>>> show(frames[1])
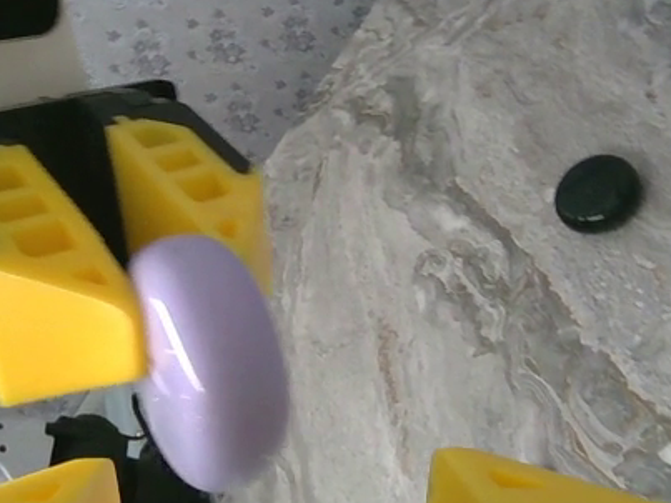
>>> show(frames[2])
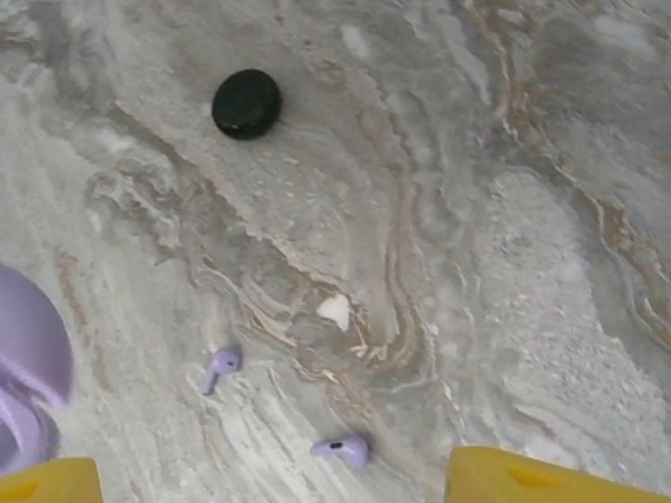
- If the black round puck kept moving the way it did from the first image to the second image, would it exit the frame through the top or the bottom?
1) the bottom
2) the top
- 2
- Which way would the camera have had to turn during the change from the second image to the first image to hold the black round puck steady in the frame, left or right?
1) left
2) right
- 2
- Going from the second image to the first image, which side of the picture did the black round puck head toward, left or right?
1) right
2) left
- 1
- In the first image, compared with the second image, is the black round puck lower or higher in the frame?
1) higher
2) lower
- 2
